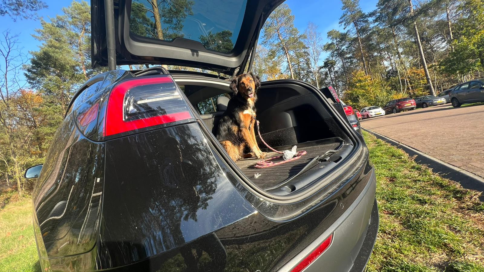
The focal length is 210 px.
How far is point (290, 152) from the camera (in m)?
2.512
